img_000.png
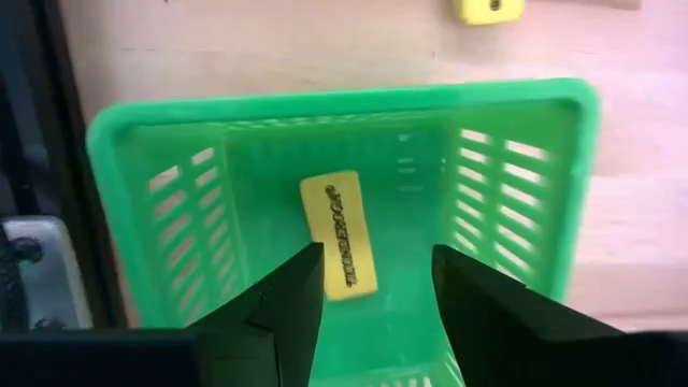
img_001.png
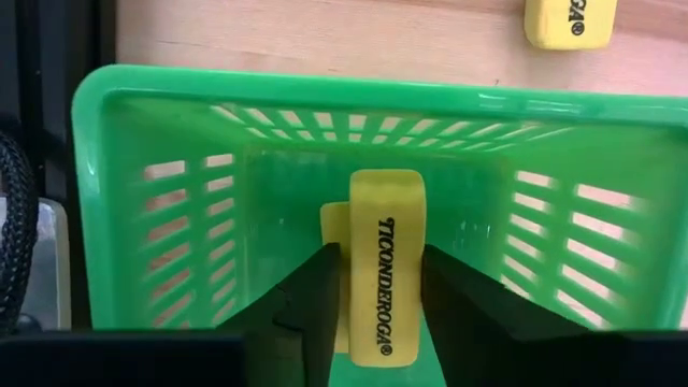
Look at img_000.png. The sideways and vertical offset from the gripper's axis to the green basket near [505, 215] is 42 millimetres to the right and 11 millimetres up.
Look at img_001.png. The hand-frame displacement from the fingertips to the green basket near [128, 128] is 51 millimetres to the left, 45 millimetres up and 32 millimetres back.
